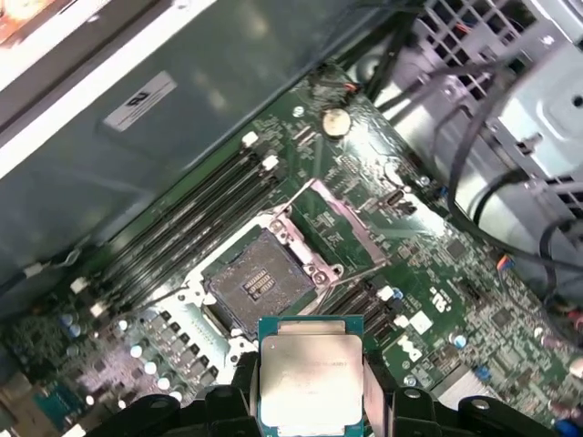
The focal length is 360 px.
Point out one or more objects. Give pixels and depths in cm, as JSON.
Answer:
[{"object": "cpu", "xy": [311, 379], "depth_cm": 14.9}, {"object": "open socket", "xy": [260, 282], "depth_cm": 25.0}]

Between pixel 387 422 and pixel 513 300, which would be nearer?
pixel 387 422

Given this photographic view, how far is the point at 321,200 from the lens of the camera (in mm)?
254

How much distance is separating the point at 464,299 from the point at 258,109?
19.6cm

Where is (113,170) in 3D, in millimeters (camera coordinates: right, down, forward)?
(-86, -25, 175)

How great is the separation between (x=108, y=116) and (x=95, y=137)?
1.1 cm

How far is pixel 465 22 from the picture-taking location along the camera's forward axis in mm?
222

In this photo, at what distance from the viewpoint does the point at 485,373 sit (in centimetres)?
25.1

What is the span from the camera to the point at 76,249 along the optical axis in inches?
9.01

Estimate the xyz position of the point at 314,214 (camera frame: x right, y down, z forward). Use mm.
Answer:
(17, -5, 253)

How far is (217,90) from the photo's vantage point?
7.17 inches

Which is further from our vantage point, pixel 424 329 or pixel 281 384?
pixel 424 329

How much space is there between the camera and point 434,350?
0.253 metres

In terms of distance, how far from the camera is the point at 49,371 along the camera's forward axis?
24.3 cm

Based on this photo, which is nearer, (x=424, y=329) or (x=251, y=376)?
(x=251, y=376)

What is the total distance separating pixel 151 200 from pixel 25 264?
0.270 feet

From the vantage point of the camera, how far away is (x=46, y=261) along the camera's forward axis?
211 mm

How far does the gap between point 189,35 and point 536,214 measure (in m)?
0.270
